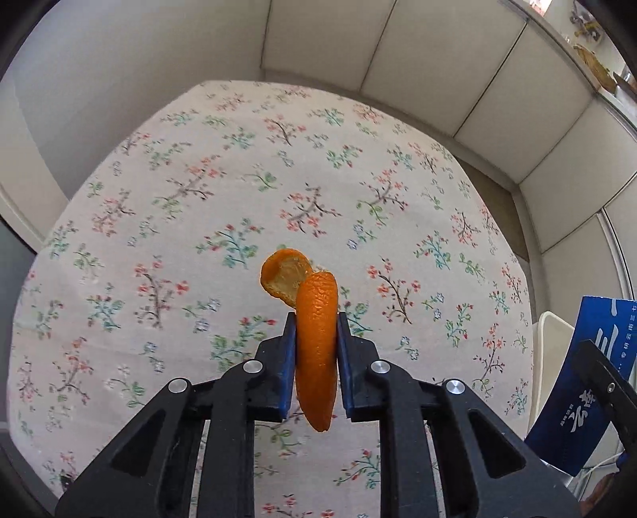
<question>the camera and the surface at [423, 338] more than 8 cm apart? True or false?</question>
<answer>True.</answer>
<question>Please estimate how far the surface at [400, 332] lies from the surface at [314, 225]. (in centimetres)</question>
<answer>Around 12.1 cm.</answer>
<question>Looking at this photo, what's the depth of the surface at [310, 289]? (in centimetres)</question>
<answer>Around 11.5 cm.</answer>
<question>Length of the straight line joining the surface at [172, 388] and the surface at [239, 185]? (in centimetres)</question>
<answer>Around 19.8 cm.</answer>
